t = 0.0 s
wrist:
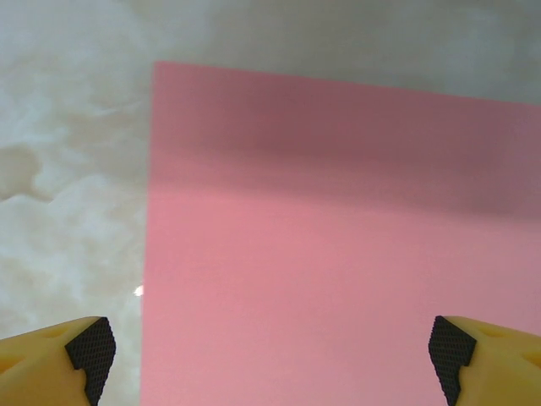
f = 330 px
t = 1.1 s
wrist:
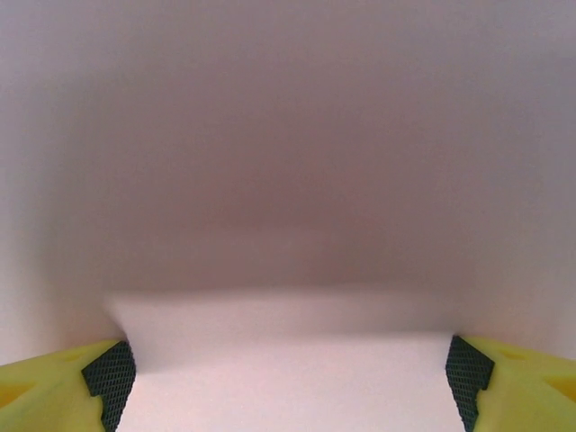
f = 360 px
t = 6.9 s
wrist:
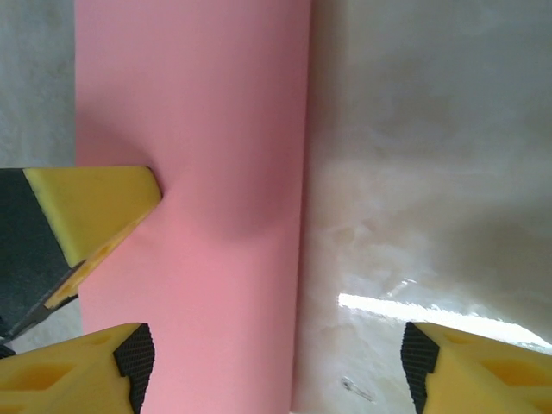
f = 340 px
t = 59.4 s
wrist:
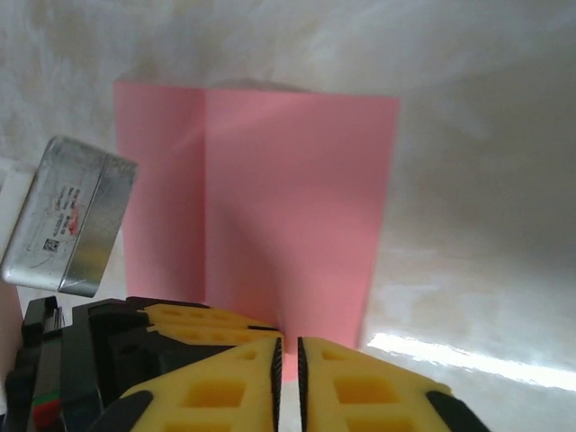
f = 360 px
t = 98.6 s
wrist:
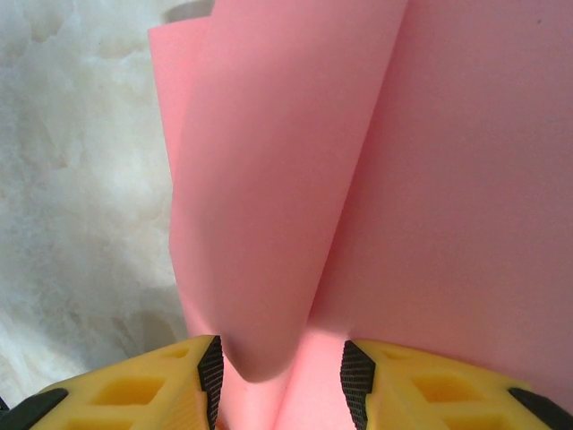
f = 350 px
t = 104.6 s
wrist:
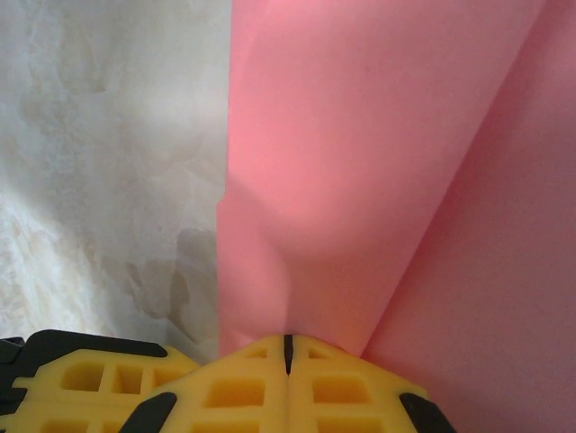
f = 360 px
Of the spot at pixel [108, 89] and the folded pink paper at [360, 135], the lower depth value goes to the folded pink paper at [360, 135].
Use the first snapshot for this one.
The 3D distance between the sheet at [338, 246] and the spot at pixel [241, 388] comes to 0.091 meters.
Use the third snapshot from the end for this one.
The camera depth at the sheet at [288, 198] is 0.150 meters.
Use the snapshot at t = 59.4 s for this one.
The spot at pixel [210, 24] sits 0.157 meters from the camera.
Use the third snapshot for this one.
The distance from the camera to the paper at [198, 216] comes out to 0.129 meters.
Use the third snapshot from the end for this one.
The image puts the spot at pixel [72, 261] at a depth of 0.097 meters.
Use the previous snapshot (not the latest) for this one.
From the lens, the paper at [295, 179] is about 0.083 meters away.
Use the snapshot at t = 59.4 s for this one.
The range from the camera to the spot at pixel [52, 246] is 0.094 meters.
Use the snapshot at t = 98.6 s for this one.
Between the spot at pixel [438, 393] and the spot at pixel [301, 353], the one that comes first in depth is the spot at pixel [438, 393].
